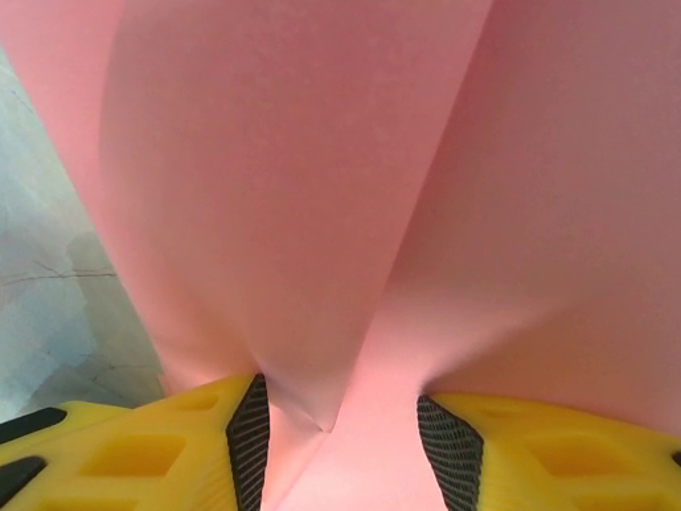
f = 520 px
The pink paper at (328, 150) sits 5.1 centimetres from the gripper's fingertips.
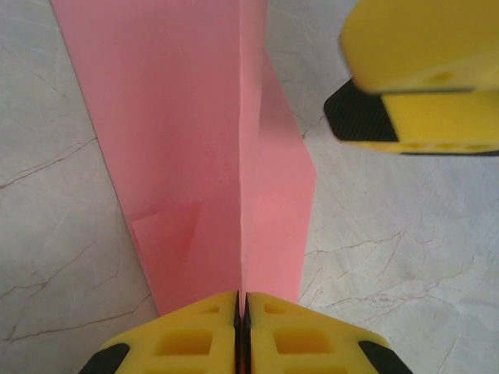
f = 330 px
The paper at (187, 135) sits 6.8 centimetres from the gripper's fingertips.
